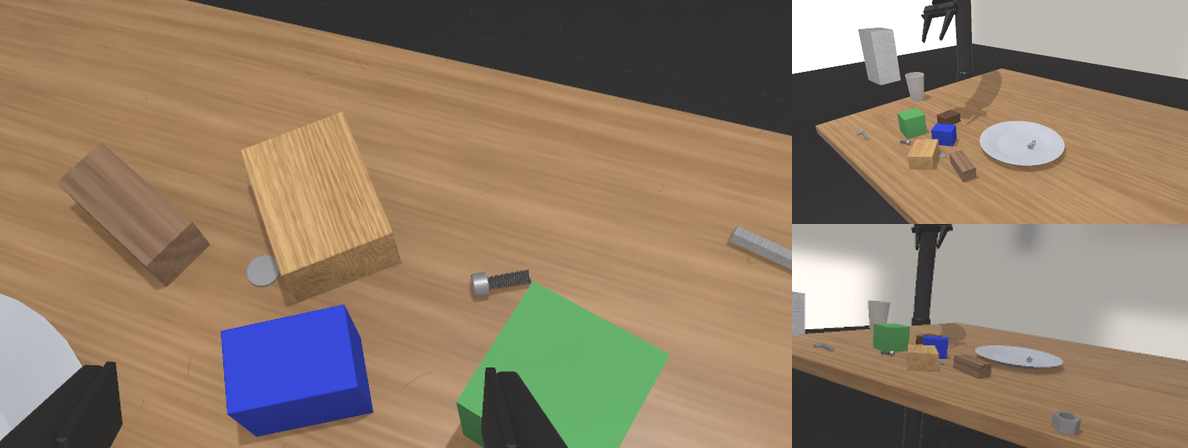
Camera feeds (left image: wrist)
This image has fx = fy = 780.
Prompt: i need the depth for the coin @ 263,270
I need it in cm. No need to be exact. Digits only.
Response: 42

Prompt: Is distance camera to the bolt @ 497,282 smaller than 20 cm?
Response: no

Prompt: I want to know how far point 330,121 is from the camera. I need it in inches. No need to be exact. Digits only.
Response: 17

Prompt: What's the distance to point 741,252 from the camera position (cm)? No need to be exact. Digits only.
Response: 40

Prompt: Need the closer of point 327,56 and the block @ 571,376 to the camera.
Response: block @ 571,376

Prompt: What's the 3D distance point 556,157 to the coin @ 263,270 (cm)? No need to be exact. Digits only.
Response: 17

